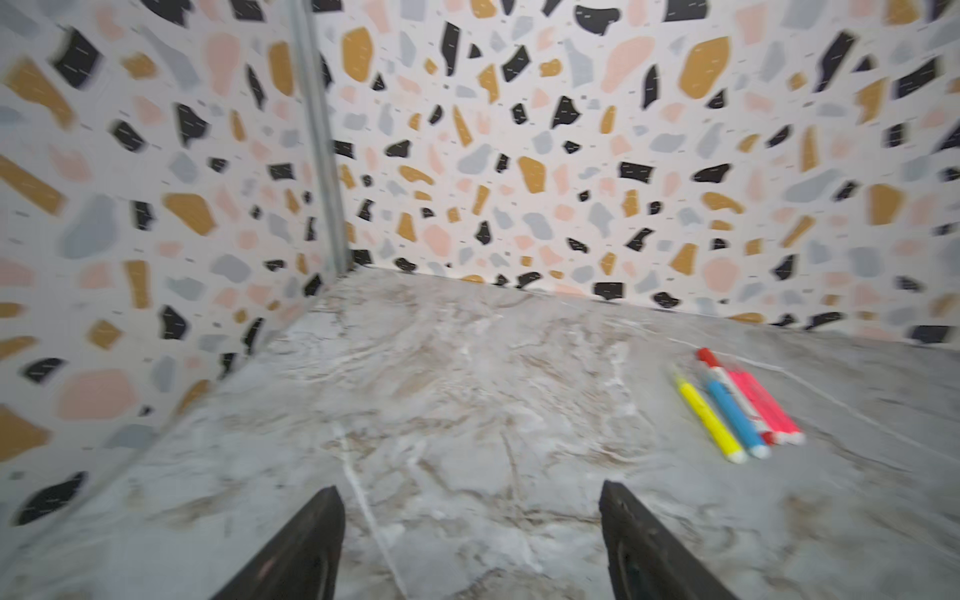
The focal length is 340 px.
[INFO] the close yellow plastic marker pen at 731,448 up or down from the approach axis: down
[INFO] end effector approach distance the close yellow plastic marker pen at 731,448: 18.7 centimetres
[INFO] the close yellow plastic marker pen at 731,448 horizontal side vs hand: right
